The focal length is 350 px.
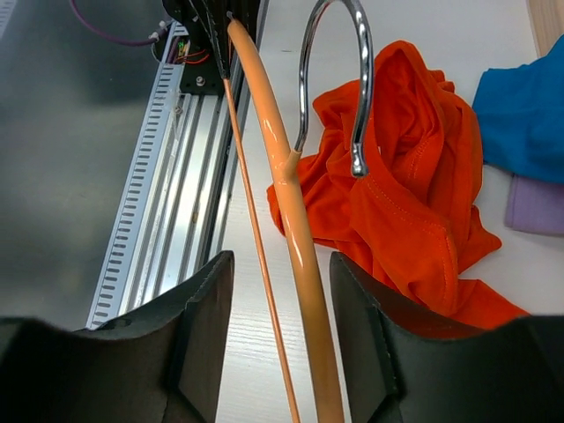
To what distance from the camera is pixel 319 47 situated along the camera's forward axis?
0.506 m

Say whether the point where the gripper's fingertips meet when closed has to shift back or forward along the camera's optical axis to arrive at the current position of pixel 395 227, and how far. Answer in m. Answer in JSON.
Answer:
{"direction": "forward", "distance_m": 0.188}

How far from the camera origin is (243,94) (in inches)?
19.79

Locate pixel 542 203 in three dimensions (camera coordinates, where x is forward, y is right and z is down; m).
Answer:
(0.364, 0.274, -0.013)

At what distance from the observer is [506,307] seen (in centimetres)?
36.0

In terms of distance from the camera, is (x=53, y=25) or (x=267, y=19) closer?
(x=267, y=19)

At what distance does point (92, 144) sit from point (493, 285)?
56.8cm

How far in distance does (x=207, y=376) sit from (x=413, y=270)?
0.250 meters

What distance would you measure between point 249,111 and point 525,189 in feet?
1.170

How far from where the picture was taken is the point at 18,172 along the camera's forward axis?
523 millimetres

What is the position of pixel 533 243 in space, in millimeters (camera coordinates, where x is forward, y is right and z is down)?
(380, 276, 32)

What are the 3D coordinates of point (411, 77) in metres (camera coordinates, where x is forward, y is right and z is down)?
(0.346, 0.127, -0.139)

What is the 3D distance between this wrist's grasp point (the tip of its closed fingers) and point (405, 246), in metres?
0.213

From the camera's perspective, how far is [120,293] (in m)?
0.438

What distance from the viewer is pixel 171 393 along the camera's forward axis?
0.069 metres

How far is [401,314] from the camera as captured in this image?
3.17 inches

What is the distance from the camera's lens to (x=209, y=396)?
102 millimetres

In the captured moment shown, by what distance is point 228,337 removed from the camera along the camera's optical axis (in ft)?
1.313

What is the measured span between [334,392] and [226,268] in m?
0.063

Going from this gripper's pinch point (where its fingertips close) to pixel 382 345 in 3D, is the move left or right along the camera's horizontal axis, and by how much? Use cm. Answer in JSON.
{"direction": "right", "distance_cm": 2.2}

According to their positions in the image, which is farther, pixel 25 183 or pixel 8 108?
pixel 8 108

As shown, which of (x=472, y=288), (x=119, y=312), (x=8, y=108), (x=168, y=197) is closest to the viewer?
(x=472, y=288)

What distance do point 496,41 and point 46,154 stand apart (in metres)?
0.673

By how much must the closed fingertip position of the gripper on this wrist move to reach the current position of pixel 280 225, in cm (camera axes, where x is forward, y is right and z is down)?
(25.1, -0.4, -0.8)

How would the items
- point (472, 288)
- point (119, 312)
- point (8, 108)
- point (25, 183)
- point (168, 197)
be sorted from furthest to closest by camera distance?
point (8, 108), point (25, 183), point (168, 197), point (119, 312), point (472, 288)

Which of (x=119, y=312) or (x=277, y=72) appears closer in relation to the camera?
(x=119, y=312)

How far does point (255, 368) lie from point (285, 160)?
12.17 inches
